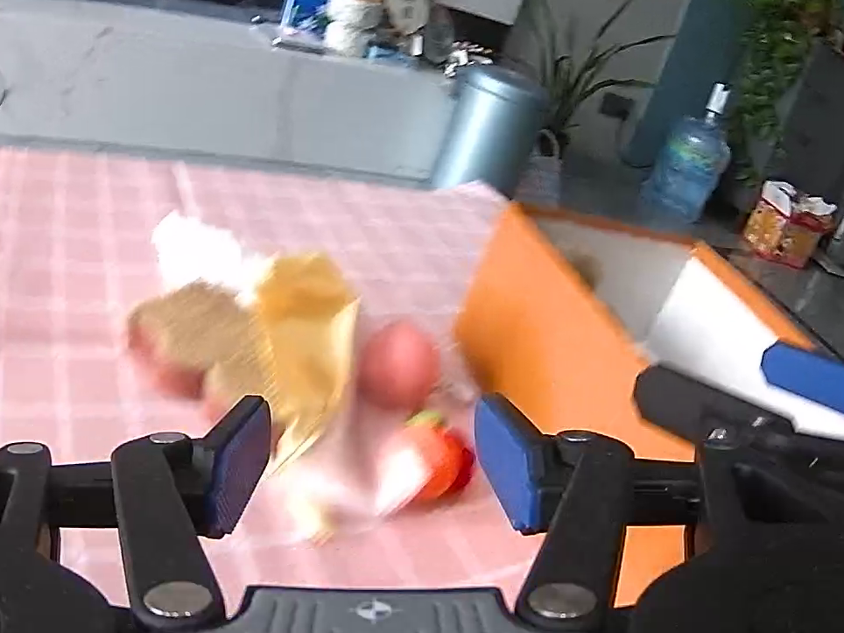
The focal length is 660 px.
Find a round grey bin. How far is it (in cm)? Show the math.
Pixel: (502, 109)
Edge pixels: (450, 123), (533, 144)
Size in the image = √((533 - 450)² + (144 - 123)²) = 86 px
Real size ≈ 22.8 cm
Depth = focal length · real size / size in the image = 660 · 22.8 / 86 = 175.0 cm
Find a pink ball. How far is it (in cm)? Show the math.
Pixel: (401, 366)
Edge pixels: (377, 405), (420, 329)
Size in the image = √((420 - 377)² + (405 - 329)²) = 87 px
Real size ≈ 5.2 cm
Depth = focal length · real size / size in the image = 660 · 5.2 / 87 = 39.4 cm
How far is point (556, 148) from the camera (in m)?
1.92
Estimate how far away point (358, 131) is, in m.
1.75
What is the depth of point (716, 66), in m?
2.39
